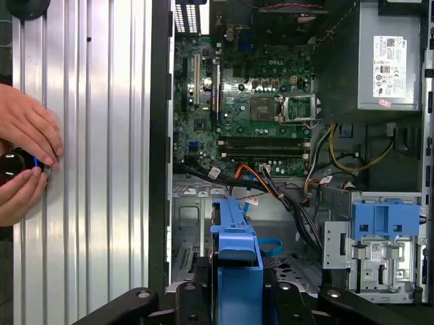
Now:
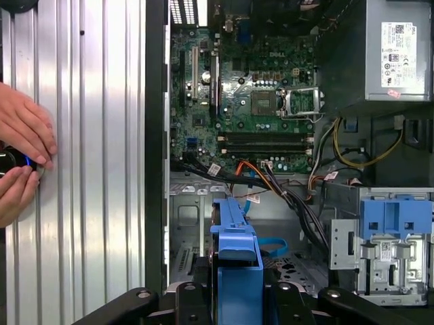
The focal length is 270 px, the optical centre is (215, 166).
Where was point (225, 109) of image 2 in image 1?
[225, 114]
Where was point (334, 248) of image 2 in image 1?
[327, 249]
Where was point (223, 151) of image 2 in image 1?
[223, 154]
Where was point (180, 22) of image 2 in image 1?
[183, 30]
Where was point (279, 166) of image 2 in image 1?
[277, 169]
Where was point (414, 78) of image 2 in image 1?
[404, 89]
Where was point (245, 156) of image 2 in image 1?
[244, 160]
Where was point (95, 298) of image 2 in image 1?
[98, 296]
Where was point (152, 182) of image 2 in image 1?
[156, 185]
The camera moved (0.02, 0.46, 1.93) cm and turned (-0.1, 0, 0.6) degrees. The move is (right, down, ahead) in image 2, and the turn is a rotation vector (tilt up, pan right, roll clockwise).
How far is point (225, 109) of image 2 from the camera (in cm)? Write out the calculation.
In image 1: (225, 114)
Lens distortion: small
Without the rotation = (225, 114) rotated by (0.1, 0, -0.6) degrees = (224, 113)
Parallax in y = 113 - 109 = 4 px, too small to triangulate
Depth by eye: about 45.6 cm
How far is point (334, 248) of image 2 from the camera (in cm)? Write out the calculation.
In image 1: (327, 249)
Lens distortion: small
Without the rotation = (327, 249) rotated by (0.1, 0, -0.6) degrees = (328, 247)
Parallax in x = 328 - 334 = -6 px, too small to triangulate
Depth by eye: about 31.9 cm
